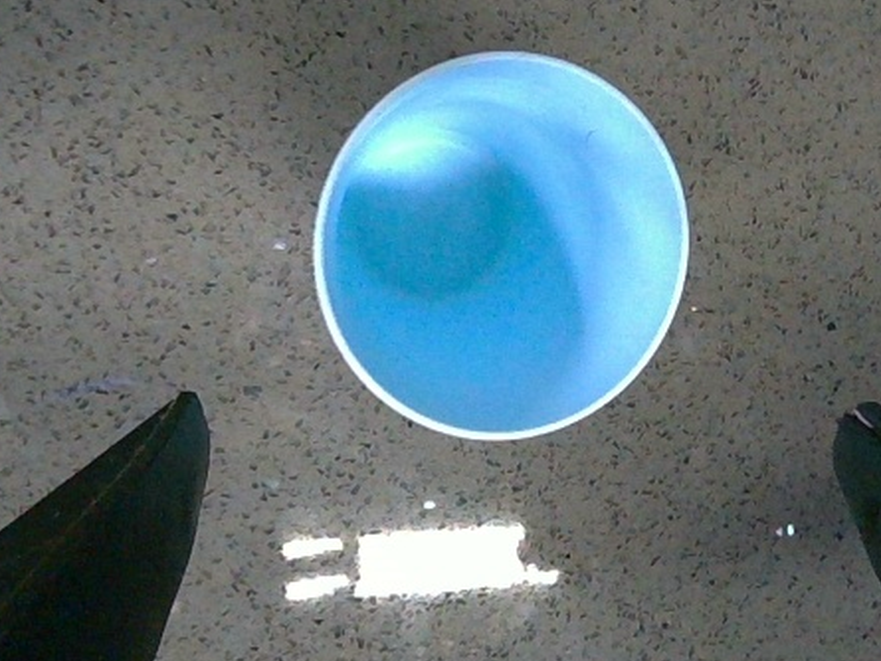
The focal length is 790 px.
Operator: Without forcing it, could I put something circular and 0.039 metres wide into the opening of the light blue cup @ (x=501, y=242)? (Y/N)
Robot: Y
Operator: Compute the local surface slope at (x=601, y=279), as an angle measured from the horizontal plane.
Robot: 84°
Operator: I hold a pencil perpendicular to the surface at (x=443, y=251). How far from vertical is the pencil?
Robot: 2°
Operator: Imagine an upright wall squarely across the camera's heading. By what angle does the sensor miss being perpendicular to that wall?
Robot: 15°
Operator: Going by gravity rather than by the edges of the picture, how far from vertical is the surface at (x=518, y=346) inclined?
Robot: 9°
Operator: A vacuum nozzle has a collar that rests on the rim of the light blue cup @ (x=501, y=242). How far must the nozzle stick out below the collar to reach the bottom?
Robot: 0.085 metres
